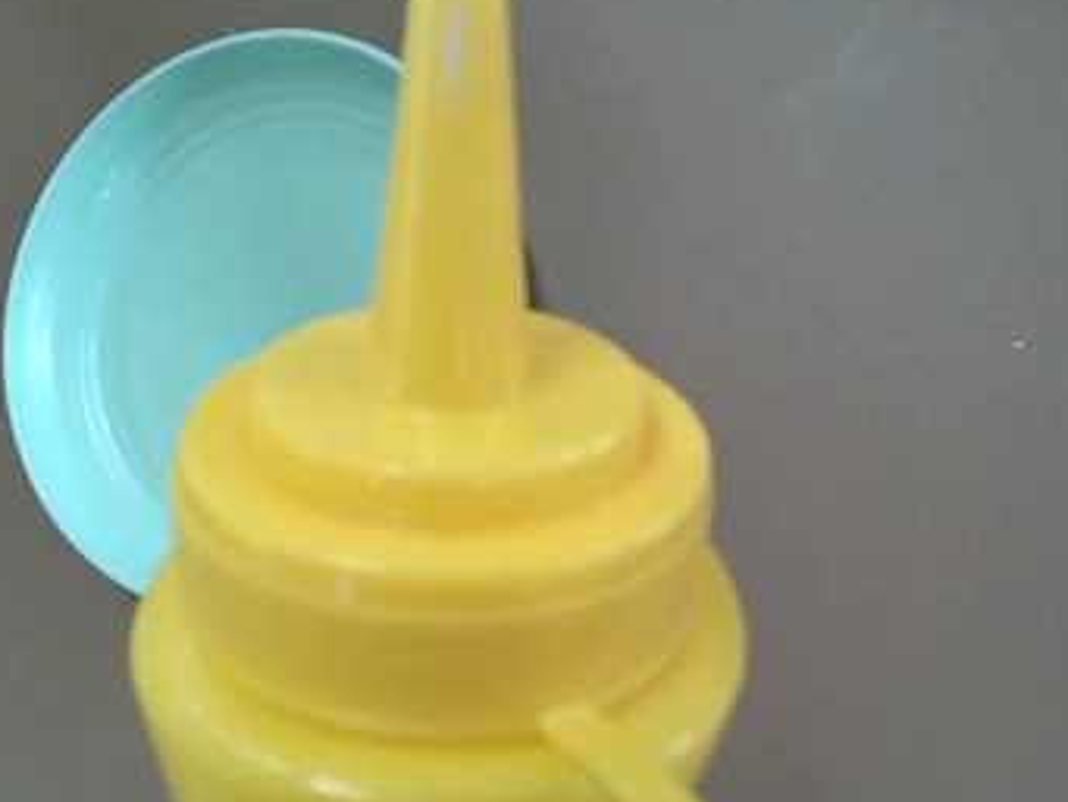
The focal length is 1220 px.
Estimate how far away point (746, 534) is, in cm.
37.0
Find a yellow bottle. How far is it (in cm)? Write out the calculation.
Location: (443, 502)
Opposite edges: (177, 472), (715, 733)
Apparent size = √((715 - 177)² + (733 - 472)²) = 598 px
Actual size ≈ 3.8 cm
Distance from the camera = focal length · actual size / apparent size = 1220 · 3.8 / 598 = 7.8 cm
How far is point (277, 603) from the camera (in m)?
0.07
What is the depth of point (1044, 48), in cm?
35.3
